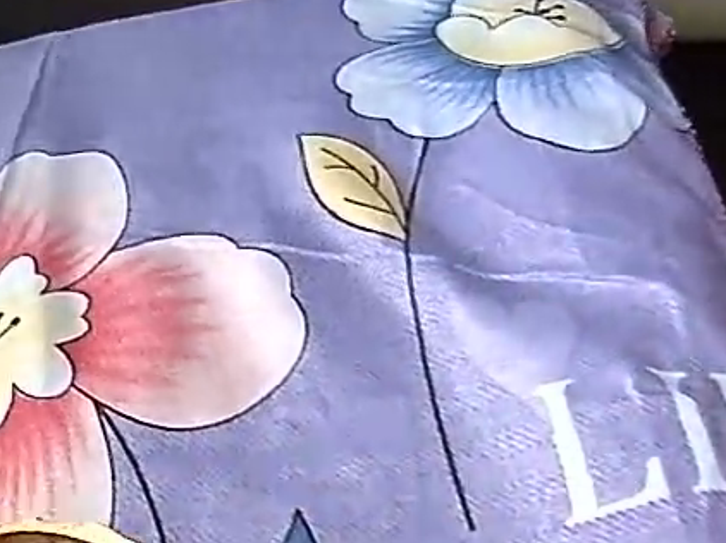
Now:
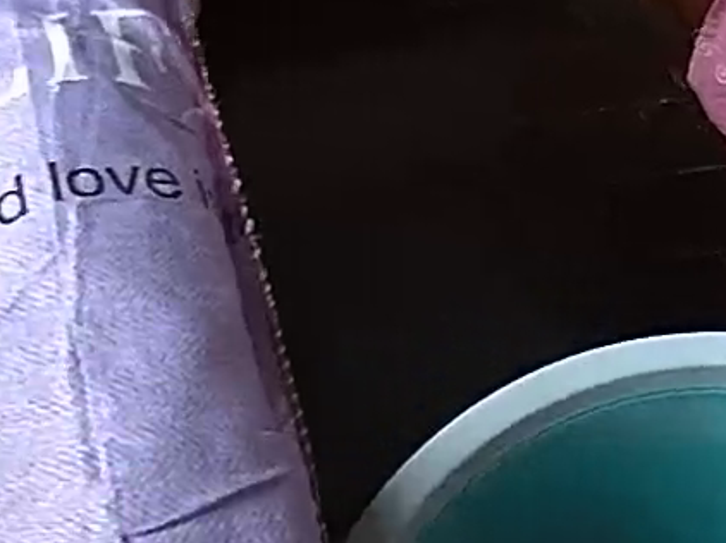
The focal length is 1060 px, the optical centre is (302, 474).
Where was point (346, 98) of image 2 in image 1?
hidden
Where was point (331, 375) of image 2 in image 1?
out of view
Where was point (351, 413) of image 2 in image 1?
out of view
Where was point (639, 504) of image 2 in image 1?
out of view
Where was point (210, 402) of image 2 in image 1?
out of view
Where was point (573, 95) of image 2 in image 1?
out of view
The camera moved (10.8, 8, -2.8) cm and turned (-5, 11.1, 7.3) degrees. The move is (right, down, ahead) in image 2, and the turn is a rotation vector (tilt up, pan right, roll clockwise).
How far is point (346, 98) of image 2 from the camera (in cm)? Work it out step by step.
In image 1: hidden, so can't triangulate
Estimated depth ≈ 99.9 cm
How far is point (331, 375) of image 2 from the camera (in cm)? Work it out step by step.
In image 1: out of view, so can't triangulate
Estimated depth ≈ 86.1 cm
